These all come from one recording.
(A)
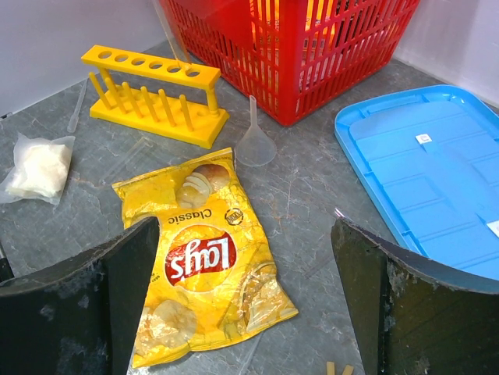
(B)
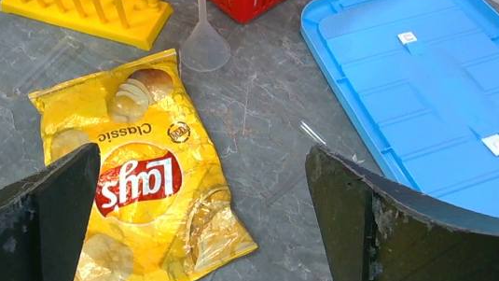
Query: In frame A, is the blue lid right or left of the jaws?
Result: right
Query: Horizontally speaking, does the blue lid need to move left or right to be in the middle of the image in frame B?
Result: left
